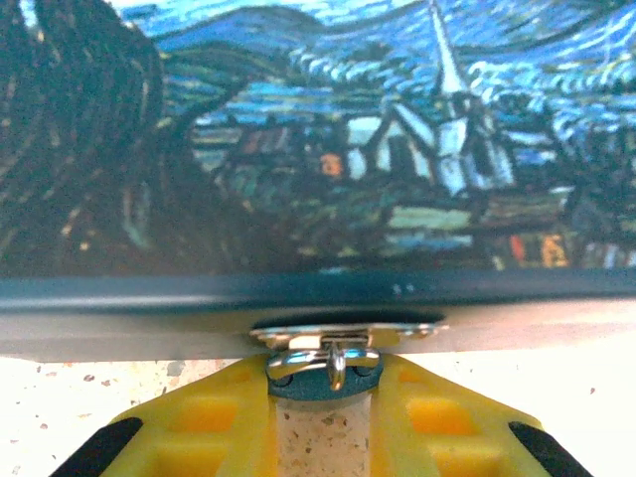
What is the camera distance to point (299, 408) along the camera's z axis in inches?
2.64

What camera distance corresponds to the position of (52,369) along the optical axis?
102 millimetres

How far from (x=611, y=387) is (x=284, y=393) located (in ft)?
0.303

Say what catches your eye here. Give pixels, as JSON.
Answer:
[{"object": "padlock", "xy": [325, 370]}, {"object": "tin box", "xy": [318, 149]}]

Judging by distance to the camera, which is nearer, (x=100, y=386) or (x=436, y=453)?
(x=436, y=453)

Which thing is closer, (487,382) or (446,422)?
(446,422)

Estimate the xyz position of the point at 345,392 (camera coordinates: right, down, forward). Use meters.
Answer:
(0.005, 0.030, 0.075)

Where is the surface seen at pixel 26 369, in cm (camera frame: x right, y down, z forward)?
(-7.7, 3.5, 10.1)

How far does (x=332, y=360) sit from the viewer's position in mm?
70

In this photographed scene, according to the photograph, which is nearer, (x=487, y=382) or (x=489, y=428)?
(x=489, y=428)

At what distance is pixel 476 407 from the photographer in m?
0.066

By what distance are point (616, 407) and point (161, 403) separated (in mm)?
115

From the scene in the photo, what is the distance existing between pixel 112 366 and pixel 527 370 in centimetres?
11.3

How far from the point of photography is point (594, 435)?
10.0cm

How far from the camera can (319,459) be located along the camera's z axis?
96 millimetres

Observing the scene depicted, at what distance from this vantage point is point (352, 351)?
0.072 m

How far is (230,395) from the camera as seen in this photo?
72mm

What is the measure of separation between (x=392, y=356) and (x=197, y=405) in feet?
0.138
